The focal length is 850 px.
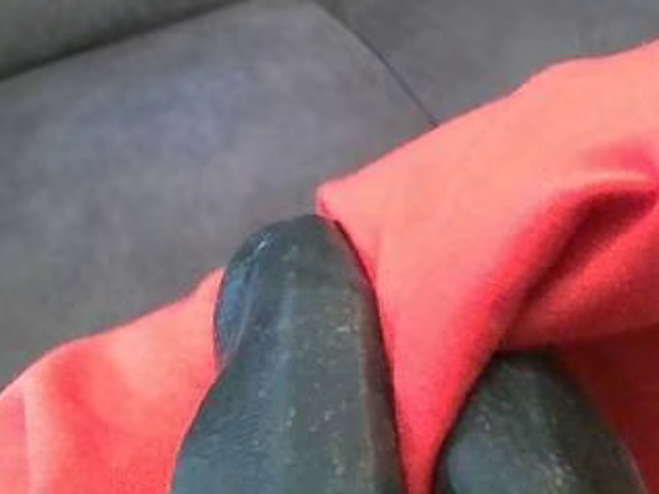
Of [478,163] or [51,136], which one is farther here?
[51,136]

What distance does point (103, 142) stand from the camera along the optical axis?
66.8 cm

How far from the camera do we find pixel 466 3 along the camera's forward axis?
0.753 meters

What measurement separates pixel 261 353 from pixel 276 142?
572 mm

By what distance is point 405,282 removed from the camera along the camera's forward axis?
6.9 cm

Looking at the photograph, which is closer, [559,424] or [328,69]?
[559,424]

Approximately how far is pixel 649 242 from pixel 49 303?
0.535m

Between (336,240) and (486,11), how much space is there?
27.36 inches

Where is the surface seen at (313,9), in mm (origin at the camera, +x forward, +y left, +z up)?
(826, 15, 234)

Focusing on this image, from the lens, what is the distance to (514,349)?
0.066 meters

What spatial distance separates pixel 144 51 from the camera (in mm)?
796

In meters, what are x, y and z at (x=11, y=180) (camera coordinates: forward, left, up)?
(0.657, 0.247, 0.052)

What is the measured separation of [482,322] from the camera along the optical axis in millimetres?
63

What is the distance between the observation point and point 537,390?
2.46 inches

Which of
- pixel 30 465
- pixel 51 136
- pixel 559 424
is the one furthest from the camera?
pixel 51 136

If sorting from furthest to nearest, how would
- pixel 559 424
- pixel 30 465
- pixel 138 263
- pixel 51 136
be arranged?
pixel 51 136, pixel 138 263, pixel 30 465, pixel 559 424

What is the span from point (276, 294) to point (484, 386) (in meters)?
0.019

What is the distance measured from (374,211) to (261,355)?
0.087 ft

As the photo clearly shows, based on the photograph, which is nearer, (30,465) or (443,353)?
(443,353)

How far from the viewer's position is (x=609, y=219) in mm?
63

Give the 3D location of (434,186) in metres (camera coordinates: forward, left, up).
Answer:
(0.078, -0.010, 0.006)

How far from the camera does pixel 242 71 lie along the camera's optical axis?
721mm

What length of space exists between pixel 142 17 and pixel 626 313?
0.836m
